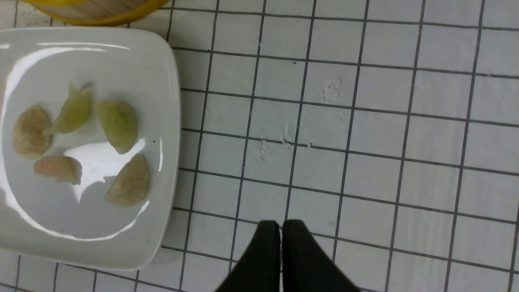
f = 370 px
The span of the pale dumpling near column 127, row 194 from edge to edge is 32 millimeters.
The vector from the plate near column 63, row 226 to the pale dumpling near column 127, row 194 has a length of 98 millimeters.
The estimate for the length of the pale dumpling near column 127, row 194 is 49 millimeters.
